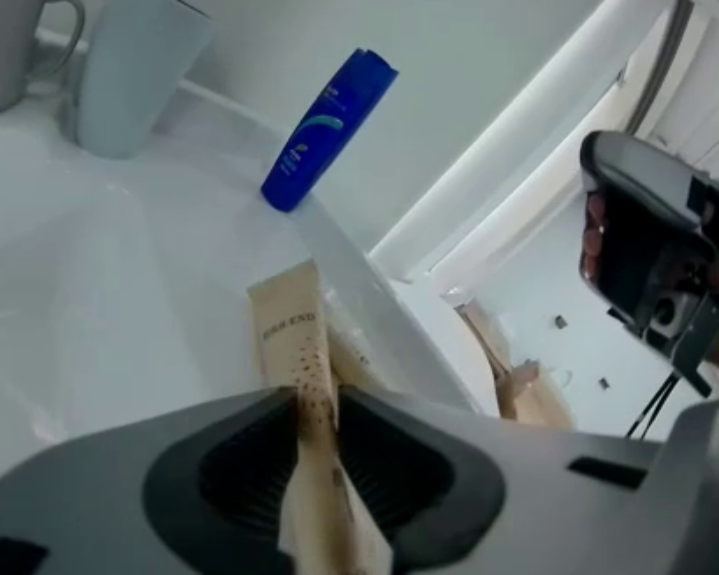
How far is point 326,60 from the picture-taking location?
1.186 feet

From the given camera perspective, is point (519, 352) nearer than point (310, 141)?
No

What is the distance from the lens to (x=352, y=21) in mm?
321

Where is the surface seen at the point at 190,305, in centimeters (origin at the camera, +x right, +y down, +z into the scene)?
(-9.7, 1.2, 13.5)

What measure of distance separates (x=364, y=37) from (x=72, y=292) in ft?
1.798

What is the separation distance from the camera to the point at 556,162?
149.7 centimetres

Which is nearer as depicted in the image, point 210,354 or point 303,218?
point 210,354

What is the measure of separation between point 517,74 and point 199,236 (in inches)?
42.66

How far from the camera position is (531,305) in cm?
339.7

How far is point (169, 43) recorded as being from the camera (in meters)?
0.092

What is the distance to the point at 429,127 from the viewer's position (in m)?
0.685

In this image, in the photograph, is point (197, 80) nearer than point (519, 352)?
Yes

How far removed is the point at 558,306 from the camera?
3256 mm

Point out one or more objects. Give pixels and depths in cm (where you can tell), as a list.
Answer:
- blue tube (329, 129): 21.8 cm
- tan paper toothbrush packet (292, 340)
- darker cup (134, 65): 9.0 cm

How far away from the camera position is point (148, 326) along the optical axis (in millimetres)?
109

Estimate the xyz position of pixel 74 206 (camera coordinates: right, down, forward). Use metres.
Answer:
(-0.165, -0.045, 0.098)

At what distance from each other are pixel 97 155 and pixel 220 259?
126 mm

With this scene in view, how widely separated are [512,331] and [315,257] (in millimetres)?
3964
